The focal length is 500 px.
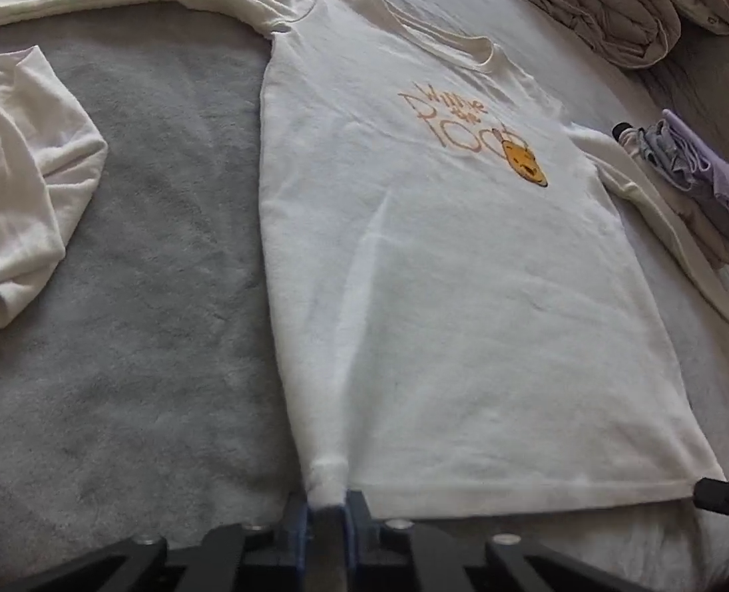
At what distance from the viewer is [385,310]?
0.21 m

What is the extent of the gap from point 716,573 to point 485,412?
0.926 ft

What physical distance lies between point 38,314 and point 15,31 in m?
0.20

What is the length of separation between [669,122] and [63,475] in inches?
27.76

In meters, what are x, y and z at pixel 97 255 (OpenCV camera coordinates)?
(-0.101, -0.019, 0.172)

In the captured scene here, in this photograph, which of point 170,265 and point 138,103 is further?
point 138,103

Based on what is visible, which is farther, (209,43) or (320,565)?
(209,43)

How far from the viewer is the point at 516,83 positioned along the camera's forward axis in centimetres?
49.2

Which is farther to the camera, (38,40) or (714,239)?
(714,239)

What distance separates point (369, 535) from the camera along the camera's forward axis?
0.10 m

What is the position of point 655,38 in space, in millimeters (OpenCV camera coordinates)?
(705, -657, 940)

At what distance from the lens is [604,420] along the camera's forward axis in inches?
10.32

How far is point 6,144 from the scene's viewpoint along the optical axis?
15.1 cm

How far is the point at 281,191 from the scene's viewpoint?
0.22 m

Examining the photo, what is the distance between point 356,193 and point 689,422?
292 mm

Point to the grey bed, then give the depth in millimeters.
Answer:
(144, 330), 164 millimeters

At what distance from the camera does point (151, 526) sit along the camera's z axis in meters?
0.13

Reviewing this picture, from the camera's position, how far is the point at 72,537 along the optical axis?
0.376ft
